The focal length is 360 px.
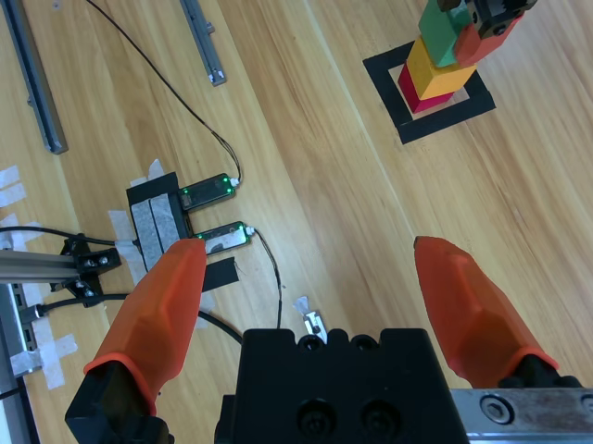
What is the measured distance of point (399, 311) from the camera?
1.139ft

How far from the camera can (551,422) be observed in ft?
0.230

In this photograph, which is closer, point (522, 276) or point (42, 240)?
point (522, 276)

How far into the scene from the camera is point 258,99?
38.5 centimetres

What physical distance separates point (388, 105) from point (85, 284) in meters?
0.353

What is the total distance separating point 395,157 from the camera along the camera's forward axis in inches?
14.43

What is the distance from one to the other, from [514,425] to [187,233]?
32.2cm

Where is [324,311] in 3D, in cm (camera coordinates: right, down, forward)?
(2.8, 7.9, 35.2)

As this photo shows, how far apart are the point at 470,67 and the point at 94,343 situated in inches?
16.91

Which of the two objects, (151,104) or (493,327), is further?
(151,104)

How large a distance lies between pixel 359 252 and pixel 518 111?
21.6cm

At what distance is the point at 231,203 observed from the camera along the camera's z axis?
1.221 ft

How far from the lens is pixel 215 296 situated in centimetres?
36.1

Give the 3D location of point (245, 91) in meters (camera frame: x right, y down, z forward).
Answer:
(-0.055, -0.148, 0.387)

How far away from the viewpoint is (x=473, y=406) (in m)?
0.072

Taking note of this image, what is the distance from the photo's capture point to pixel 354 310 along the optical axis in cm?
35.0

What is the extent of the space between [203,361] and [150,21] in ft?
1.230

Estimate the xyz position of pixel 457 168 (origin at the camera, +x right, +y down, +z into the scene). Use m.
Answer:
(0.160, -0.061, 0.361)

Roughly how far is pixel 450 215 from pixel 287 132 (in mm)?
184

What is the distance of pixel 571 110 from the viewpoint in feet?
1.181

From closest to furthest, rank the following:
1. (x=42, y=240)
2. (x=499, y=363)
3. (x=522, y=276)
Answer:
(x=499, y=363), (x=522, y=276), (x=42, y=240)

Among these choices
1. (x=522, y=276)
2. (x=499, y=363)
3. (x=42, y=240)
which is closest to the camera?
(x=499, y=363)

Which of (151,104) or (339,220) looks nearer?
(339,220)
